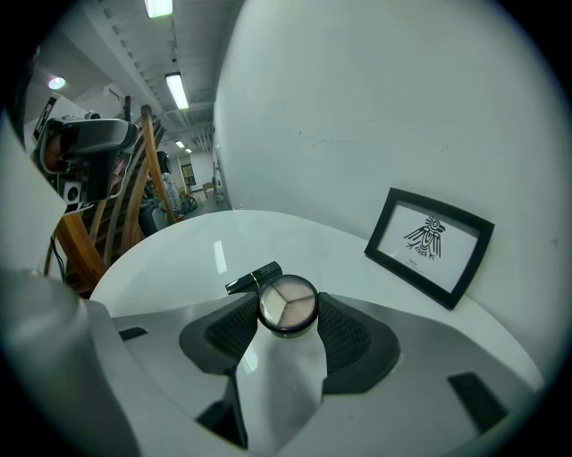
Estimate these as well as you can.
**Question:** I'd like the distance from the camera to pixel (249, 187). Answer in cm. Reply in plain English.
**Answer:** Pixel (249, 187) sits 96.0cm from the camera.

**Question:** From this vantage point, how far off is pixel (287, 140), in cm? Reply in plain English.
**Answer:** The distance from the camera to pixel (287, 140) is 38.4cm.

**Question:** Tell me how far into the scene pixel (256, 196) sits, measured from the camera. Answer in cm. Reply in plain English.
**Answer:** Pixel (256, 196) appears at a camera distance of 84.6cm.

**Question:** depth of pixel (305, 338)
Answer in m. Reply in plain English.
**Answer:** Seen from the camera, pixel (305, 338) lies at a depth of 0.108m.

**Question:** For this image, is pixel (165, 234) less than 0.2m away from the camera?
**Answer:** no

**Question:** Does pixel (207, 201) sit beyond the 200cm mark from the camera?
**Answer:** yes

